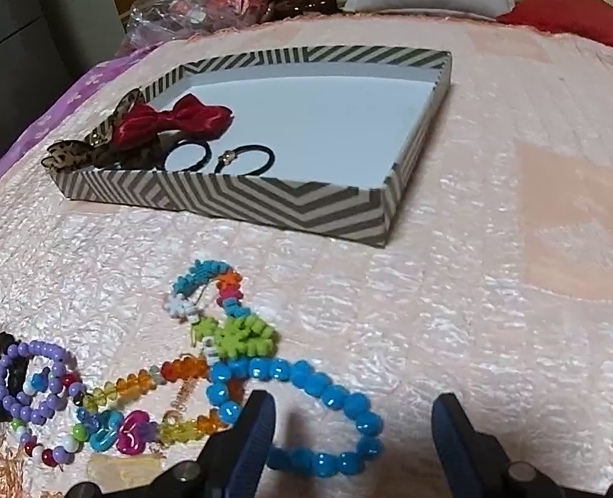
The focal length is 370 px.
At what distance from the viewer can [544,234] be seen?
0.173m

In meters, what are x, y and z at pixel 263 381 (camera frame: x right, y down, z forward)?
(-0.019, 0.056, 0.149)

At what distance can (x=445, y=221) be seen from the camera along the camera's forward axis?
192mm

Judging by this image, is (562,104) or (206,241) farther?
(562,104)

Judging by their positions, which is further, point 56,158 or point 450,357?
point 56,158

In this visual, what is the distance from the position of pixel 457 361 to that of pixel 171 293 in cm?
14.9

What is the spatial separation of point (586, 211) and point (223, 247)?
223mm

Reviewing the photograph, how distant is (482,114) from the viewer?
270 millimetres

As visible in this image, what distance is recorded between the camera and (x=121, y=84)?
59.8 cm

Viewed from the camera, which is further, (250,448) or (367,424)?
(367,424)

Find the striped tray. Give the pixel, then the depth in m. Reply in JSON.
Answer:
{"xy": [270, 194], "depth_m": 0.190}

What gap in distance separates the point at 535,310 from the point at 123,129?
13.20 inches

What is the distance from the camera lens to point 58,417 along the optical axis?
6.14 inches

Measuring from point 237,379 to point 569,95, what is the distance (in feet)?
1.302

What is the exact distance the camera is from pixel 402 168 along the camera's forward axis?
0.610 ft

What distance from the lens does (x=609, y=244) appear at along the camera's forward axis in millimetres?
159

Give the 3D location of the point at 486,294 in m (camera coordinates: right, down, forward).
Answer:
(0.084, 0.019, 0.156)

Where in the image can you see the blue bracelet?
(330, 424)

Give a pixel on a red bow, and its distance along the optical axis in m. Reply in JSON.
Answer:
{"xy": [173, 119], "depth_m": 0.312}

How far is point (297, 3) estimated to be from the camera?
80.0 cm
